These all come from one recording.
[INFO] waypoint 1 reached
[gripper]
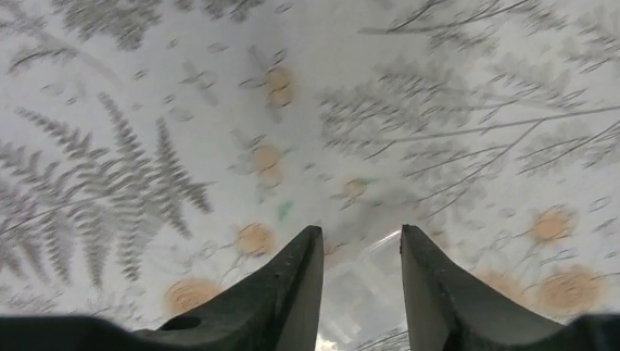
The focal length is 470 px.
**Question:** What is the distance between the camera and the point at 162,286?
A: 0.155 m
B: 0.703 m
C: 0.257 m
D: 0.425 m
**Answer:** C

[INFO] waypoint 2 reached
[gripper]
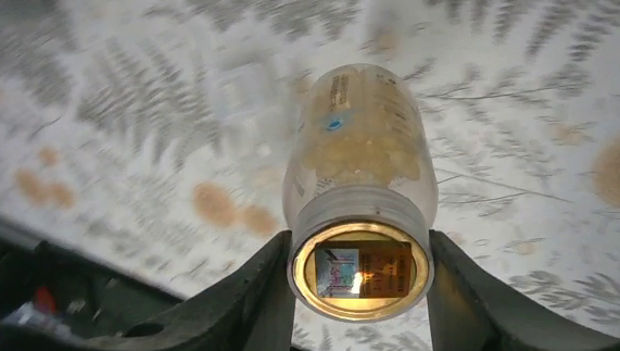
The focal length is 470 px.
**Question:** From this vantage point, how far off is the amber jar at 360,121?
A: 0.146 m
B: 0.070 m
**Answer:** A

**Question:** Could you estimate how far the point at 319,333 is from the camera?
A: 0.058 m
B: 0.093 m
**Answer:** B

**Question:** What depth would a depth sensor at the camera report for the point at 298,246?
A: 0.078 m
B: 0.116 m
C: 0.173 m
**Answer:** B

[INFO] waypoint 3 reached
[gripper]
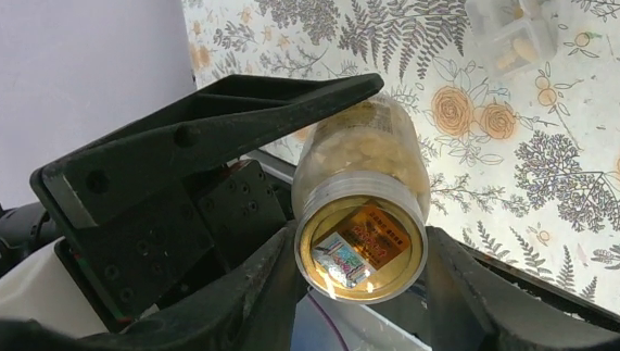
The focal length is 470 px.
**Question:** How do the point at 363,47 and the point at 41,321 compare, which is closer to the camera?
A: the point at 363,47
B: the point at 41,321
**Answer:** B

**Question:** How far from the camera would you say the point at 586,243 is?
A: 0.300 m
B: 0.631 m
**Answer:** A

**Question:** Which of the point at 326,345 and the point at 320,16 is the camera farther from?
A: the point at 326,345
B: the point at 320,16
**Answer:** A

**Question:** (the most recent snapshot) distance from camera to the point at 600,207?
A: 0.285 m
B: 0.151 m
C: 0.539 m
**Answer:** A

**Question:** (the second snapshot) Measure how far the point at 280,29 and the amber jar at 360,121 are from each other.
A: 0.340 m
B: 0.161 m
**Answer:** B

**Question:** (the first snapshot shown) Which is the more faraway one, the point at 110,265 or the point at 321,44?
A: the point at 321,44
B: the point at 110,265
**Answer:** B

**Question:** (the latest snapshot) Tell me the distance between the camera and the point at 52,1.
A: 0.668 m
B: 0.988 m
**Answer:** A

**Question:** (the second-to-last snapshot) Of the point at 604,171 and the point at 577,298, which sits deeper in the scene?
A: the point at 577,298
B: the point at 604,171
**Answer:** A

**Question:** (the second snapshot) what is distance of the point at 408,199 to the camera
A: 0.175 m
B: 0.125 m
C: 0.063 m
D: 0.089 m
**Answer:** B

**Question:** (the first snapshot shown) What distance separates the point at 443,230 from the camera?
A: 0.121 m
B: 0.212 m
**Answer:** B

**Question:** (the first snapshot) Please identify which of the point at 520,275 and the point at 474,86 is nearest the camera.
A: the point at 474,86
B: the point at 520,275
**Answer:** A

